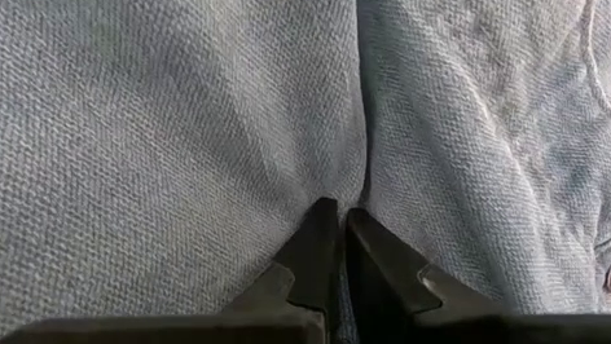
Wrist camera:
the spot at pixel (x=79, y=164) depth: 7.5cm
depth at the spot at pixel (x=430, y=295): 6.4cm
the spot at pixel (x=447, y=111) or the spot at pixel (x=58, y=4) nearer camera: the spot at pixel (x=58, y=4)
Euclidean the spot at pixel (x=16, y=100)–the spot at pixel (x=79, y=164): 1.5cm
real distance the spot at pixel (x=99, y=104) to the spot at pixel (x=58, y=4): 1.8cm
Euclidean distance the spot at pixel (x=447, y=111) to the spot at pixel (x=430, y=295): 5.1cm
